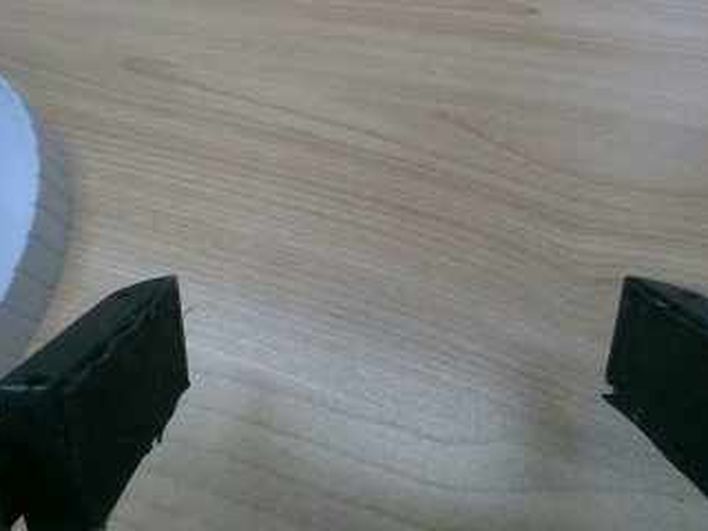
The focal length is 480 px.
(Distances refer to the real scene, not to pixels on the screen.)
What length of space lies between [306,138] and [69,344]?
0.343 feet

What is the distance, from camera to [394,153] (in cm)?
14.9

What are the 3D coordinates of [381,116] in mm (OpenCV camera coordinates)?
(9, -48, 155)

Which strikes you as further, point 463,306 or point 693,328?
point 463,306

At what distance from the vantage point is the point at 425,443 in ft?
0.368

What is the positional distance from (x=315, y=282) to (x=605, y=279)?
77 mm

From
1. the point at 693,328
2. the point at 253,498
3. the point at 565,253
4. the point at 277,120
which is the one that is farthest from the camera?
the point at 277,120

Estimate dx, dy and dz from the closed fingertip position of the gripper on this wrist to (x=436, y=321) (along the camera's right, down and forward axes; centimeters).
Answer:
(1.2, 0.8, 1.3)

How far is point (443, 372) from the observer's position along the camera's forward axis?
0.119m

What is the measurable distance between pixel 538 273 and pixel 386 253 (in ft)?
0.136

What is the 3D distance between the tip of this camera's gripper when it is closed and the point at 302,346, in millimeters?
29

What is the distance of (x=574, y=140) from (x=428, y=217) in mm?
53

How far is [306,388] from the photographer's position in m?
0.120

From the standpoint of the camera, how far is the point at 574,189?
0.139m

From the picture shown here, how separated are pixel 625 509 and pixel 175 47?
196mm

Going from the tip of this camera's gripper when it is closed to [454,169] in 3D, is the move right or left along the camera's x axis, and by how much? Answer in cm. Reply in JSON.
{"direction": "right", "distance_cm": 2.1}

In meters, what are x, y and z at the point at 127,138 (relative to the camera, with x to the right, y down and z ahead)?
(-0.075, -0.042, 0.159)

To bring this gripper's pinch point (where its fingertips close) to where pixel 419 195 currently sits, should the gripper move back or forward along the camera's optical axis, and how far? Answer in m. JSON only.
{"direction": "forward", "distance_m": 0.029}

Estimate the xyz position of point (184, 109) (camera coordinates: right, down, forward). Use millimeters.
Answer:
(-57, -53, 162)

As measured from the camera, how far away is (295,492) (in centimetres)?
10.9

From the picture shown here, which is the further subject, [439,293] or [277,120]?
[277,120]

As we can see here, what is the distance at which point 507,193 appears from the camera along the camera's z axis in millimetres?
140

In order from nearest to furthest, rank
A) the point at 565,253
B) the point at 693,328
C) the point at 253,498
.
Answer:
the point at 693,328 → the point at 253,498 → the point at 565,253

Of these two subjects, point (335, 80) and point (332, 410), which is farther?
point (335, 80)

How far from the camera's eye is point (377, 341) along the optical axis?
124 millimetres

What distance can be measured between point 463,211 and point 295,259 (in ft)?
0.164

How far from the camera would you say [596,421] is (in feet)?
0.368
